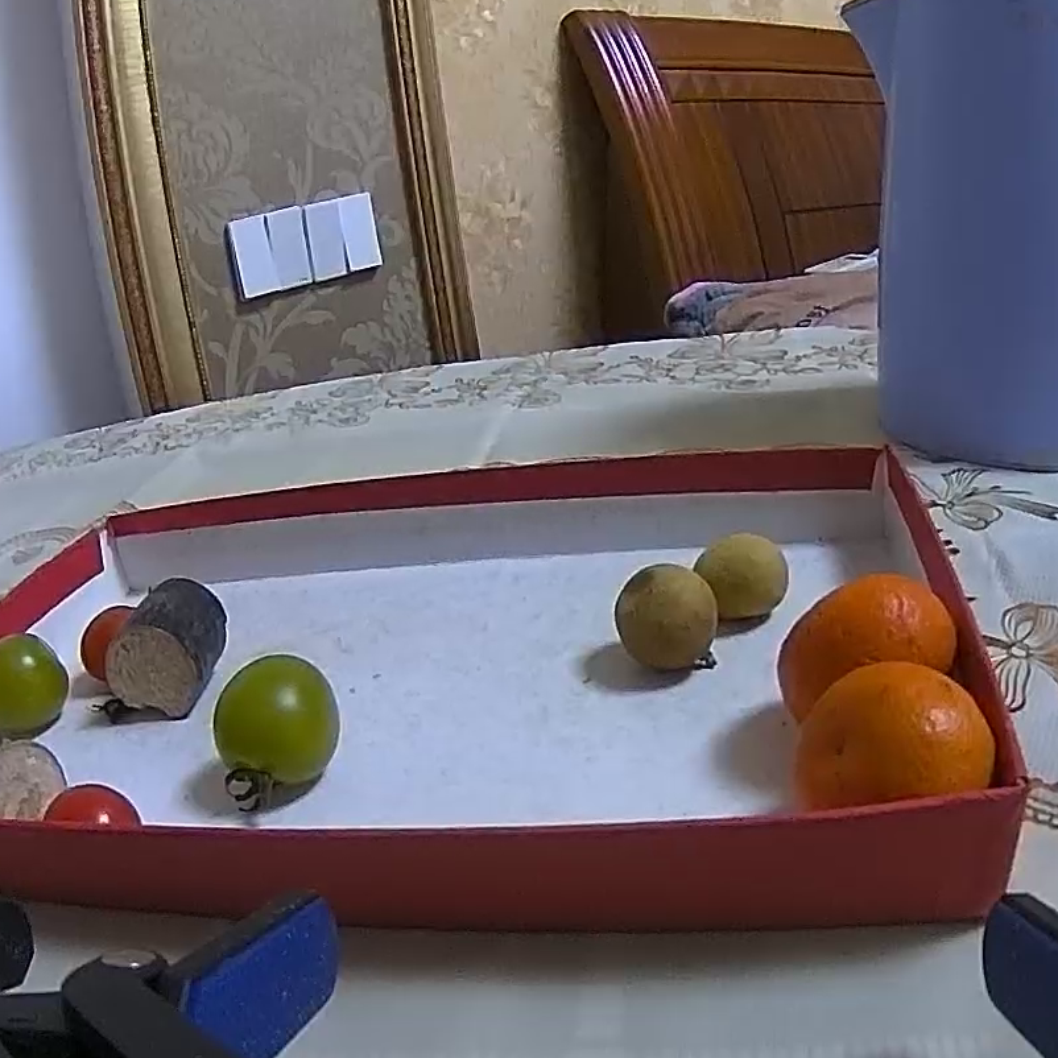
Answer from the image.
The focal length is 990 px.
the small tan round fruit at column 669, row 607 real width	2.8 cm
sensor-to-blue kettle distance	37.6 cm
the small tan round fruit at column 669, row 607 observed depth	26.5 cm
